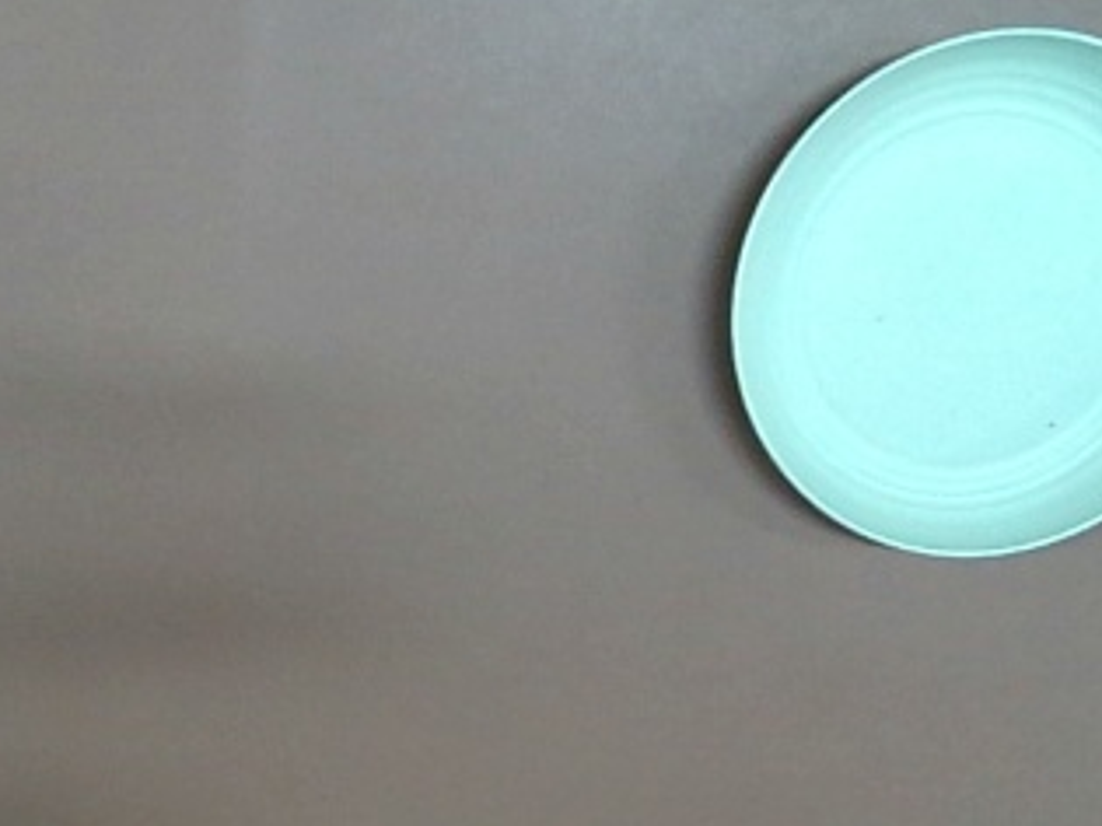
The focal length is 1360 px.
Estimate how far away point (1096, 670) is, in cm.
64.5
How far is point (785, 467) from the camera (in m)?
0.601
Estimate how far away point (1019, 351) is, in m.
0.600
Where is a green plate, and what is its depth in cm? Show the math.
Pixel: (1002, 253)
Opposite edges: (995, 33), (995, 554)
Size in the image = 554 − 33 = 521 px
True size ≈ 22.4 cm
Distance from the camera = focal length × true size ÷ size in the image = 1360 × 22.4 ÷ 521 = 58.5 cm
